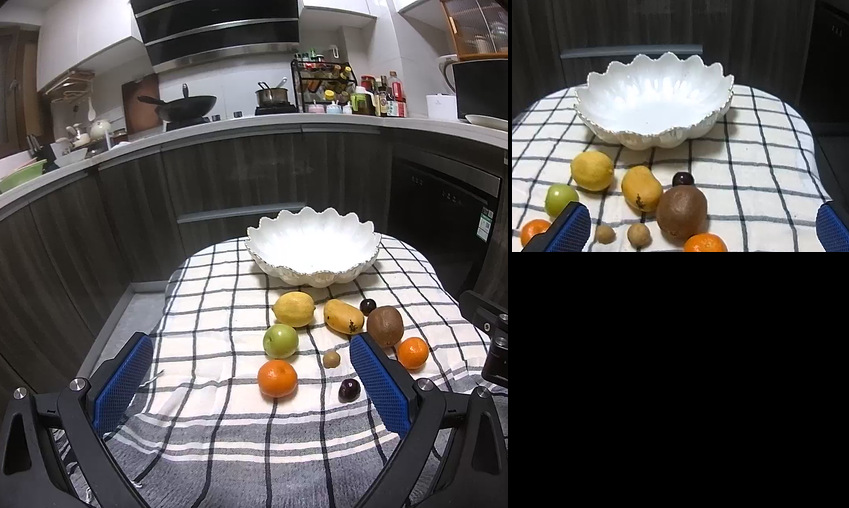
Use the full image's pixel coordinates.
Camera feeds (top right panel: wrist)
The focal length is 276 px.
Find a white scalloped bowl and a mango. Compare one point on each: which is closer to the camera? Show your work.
White scalloped bowl: at (654, 101), depth: about 54.7 cm
Mango: at (641, 189), depth: about 32.0 cm
Comparison: 32.0 < 54.7
Closer: mango
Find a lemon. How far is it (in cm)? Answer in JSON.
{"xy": [593, 170], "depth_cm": 33.0}
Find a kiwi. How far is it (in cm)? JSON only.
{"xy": [682, 212], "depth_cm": 28.2}
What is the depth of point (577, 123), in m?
0.490
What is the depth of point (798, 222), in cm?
31.4
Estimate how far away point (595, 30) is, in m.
0.951
